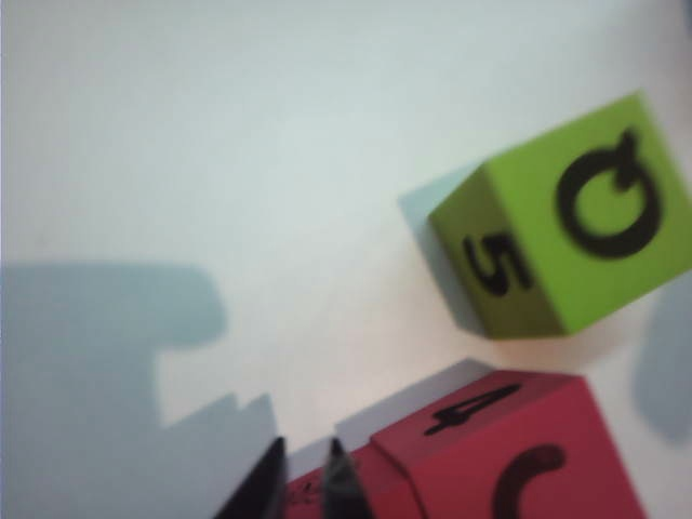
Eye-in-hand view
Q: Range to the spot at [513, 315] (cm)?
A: 15.0 cm
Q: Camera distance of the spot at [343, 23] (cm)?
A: 18.2 cm
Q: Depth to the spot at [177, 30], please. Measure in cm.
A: 17.3 cm
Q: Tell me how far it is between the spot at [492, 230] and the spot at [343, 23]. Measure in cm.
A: 10.0 cm
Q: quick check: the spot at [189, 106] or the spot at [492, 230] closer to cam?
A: The spot at [492, 230]
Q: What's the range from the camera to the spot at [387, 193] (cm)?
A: 17.7 cm
